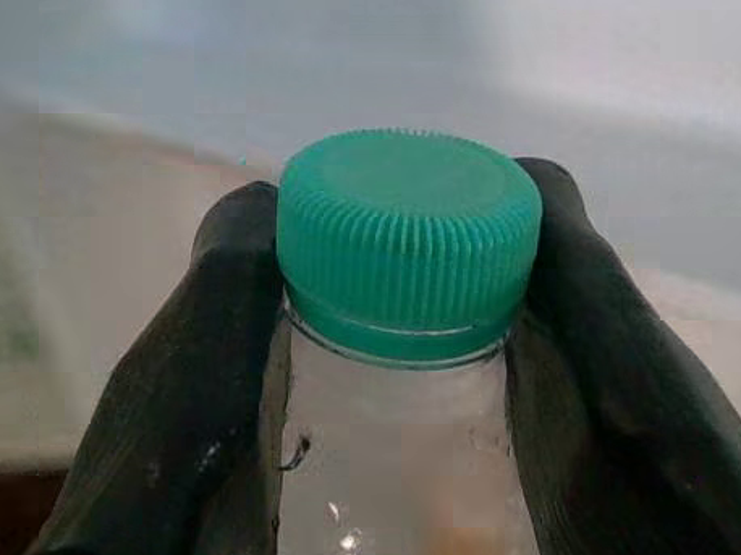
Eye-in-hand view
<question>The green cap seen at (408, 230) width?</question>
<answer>28 millimeters, roughly.</answer>
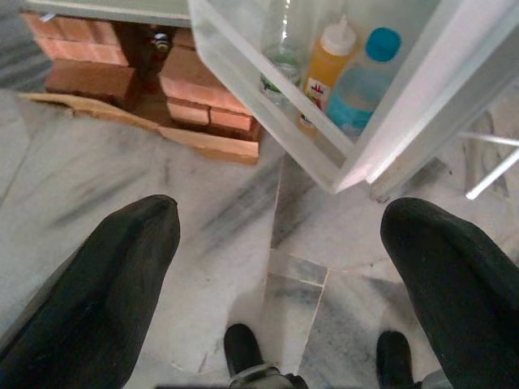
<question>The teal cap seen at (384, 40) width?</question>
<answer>31 millimeters, roughly.</answer>
